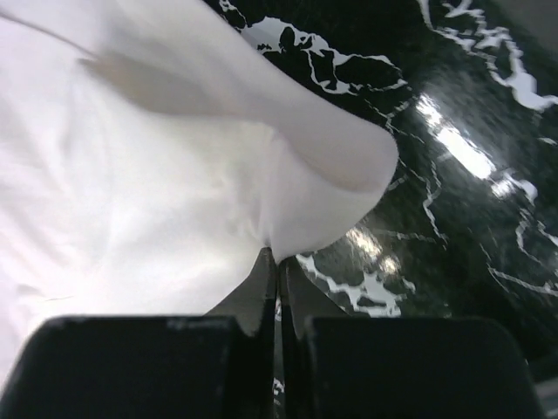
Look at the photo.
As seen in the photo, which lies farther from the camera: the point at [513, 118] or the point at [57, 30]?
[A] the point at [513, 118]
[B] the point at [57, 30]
[B]
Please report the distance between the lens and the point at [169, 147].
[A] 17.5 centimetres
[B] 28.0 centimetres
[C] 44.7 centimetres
[A]
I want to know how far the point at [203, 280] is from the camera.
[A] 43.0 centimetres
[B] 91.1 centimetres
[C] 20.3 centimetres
[C]
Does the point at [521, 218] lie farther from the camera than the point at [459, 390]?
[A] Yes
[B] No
[A]
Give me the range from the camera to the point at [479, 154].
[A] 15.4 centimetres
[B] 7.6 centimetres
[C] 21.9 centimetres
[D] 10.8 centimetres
[A]
